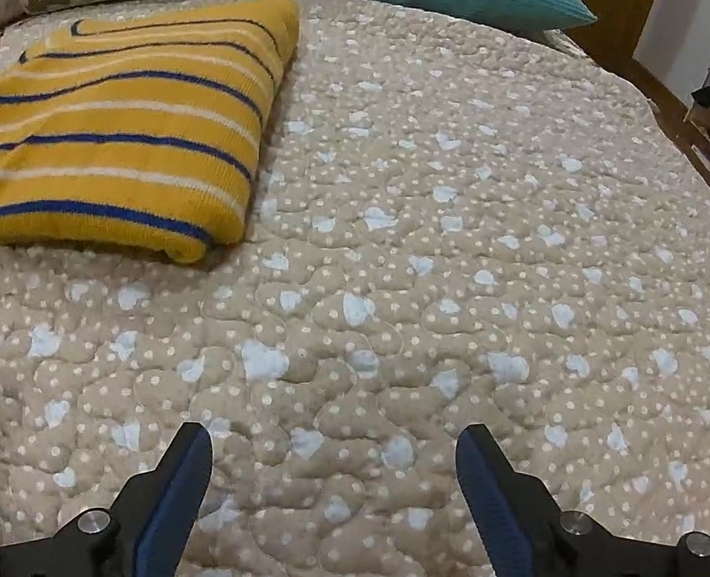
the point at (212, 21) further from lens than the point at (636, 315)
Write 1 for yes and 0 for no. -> 1
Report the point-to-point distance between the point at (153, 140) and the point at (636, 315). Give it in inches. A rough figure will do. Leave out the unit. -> 10
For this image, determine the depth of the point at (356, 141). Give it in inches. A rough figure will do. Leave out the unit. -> 11
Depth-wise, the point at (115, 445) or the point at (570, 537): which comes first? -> point at (570, 537)
